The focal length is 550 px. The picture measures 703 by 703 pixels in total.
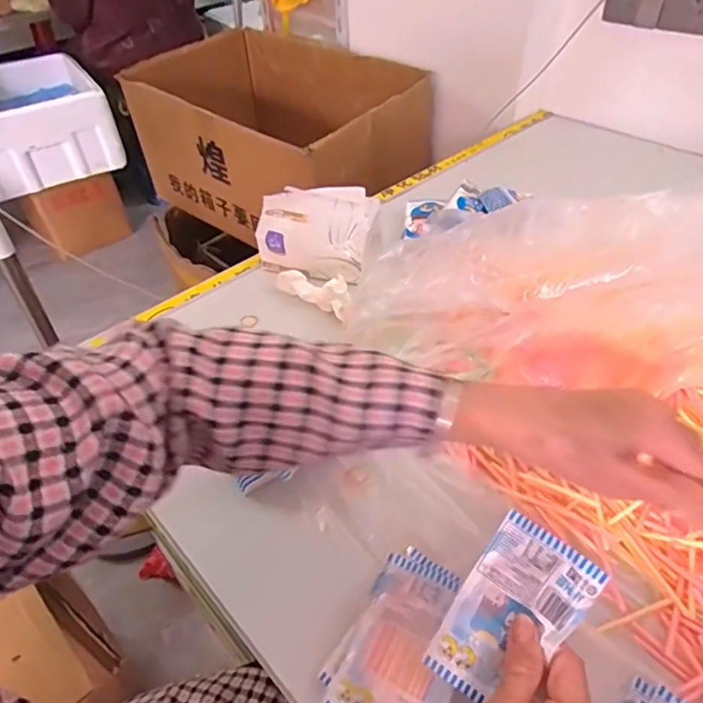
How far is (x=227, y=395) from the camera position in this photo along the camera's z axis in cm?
30.5

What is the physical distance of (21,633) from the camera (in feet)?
1.562

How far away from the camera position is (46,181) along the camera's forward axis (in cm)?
153.8

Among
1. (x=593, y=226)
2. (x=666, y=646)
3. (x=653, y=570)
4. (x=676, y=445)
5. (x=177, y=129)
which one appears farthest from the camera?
(x=177, y=129)

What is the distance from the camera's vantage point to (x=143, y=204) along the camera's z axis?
1.988 m

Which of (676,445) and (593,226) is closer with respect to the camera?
(676,445)

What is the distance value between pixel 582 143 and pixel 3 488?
38.56 inches

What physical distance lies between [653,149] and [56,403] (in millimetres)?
922

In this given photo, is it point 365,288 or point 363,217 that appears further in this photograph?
point 363,217

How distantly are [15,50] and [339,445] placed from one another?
2587 mm

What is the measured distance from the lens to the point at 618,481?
28.2 centimetres

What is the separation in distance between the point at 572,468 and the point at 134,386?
231 millimetres

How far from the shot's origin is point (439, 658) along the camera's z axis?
315 millimetres

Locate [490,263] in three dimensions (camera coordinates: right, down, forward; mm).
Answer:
(107, -67, 424)

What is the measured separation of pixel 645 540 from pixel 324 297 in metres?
0.363

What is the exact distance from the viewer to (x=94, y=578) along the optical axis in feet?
3.427

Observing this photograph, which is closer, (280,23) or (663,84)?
(663,84)

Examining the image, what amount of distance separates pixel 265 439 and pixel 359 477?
0.145 meters

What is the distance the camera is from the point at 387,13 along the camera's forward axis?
3.682ft

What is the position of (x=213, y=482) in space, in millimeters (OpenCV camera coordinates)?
(-108, 103, 430)

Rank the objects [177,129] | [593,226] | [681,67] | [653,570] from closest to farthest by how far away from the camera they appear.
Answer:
1. [653,570]
2. [593,226]
3. [681,67]
4. [177,129]

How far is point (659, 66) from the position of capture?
2.654 feet

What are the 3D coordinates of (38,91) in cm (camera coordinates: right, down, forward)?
(-93.9, -78.0, 165.9)
